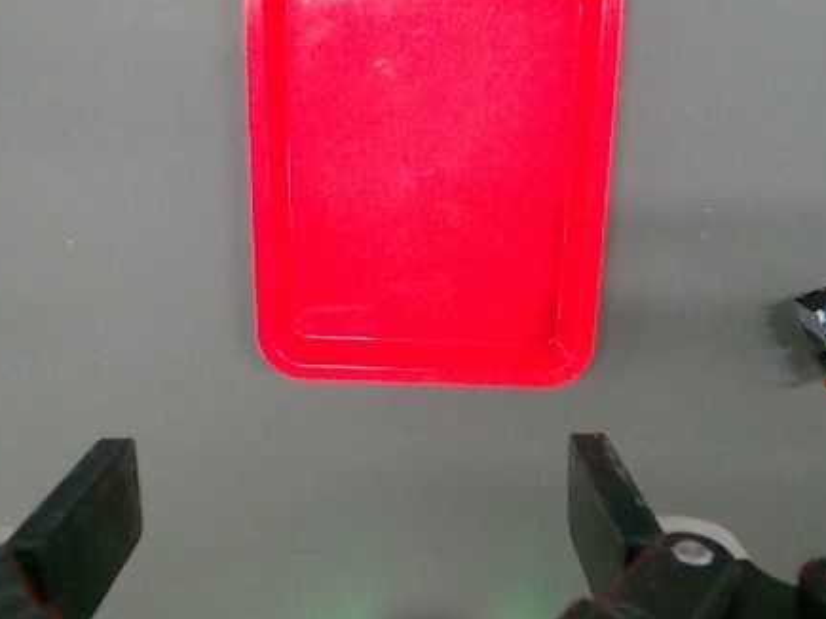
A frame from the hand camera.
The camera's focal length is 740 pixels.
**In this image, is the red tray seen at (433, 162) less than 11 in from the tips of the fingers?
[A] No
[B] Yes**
A

